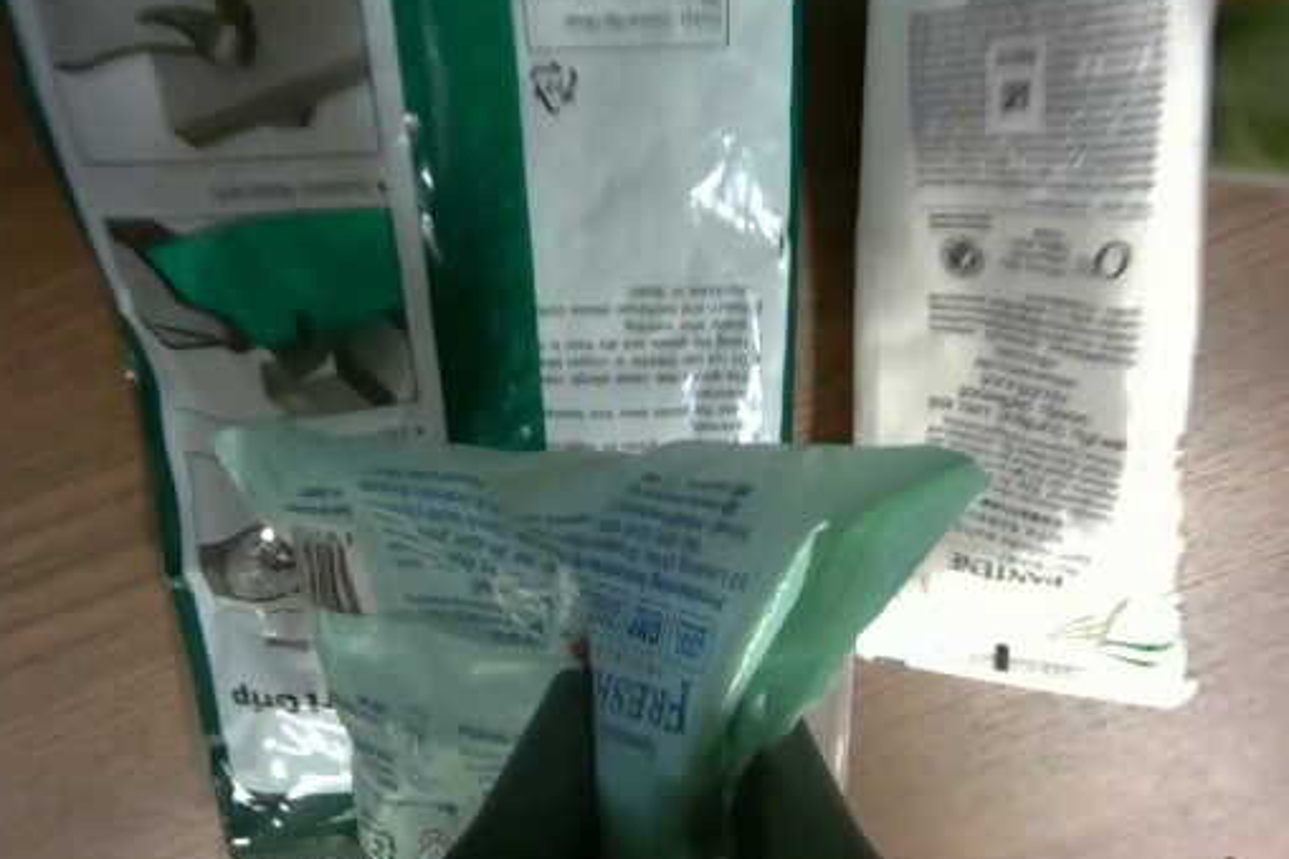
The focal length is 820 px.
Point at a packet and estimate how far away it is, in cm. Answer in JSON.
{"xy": [1034, 82], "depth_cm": 12.3}
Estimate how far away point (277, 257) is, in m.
0.146
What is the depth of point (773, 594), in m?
0.074
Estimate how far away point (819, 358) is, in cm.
18.0
